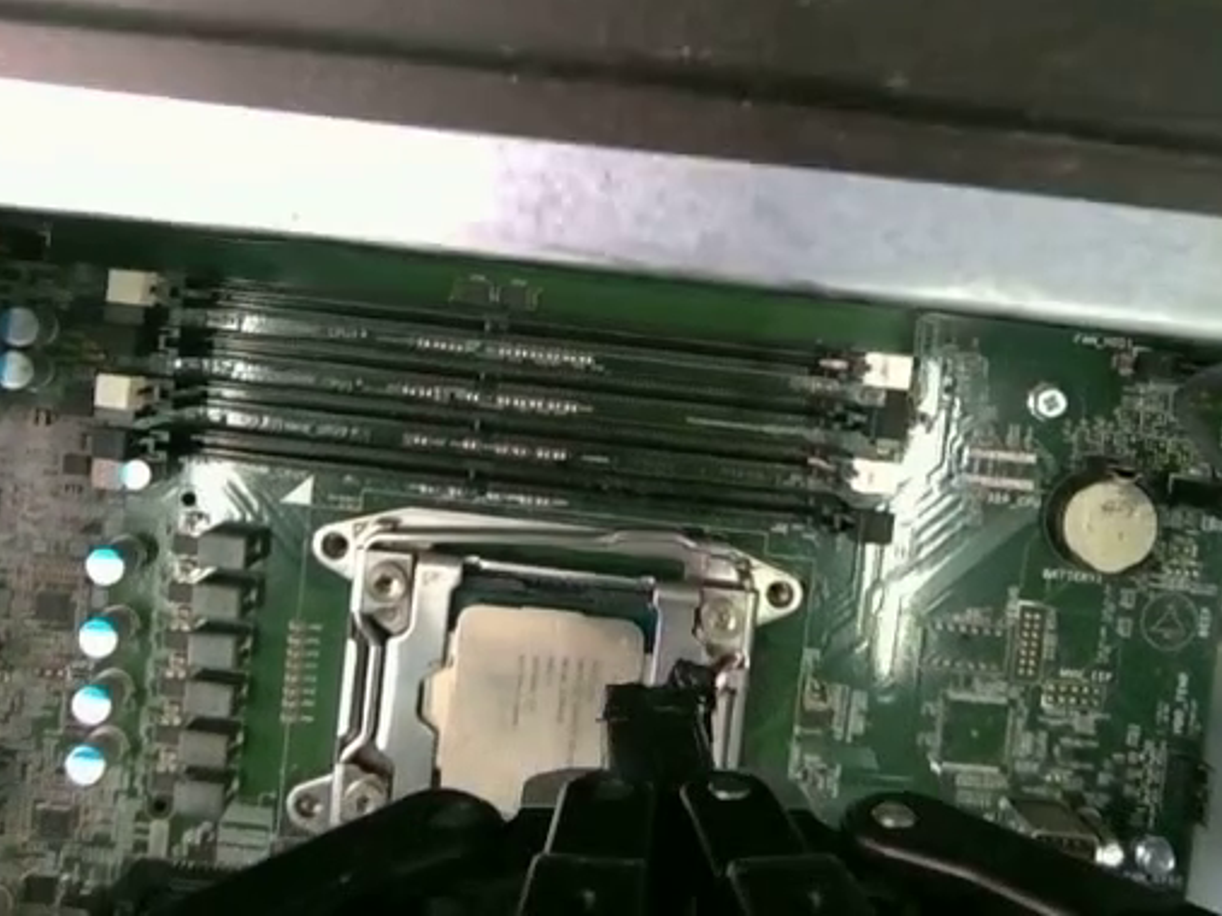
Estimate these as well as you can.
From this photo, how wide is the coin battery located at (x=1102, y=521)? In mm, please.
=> 20 mm
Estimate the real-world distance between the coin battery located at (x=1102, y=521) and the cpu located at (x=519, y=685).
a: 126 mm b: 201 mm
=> a
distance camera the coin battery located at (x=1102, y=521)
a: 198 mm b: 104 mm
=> a
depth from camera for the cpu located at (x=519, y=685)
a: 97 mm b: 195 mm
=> b
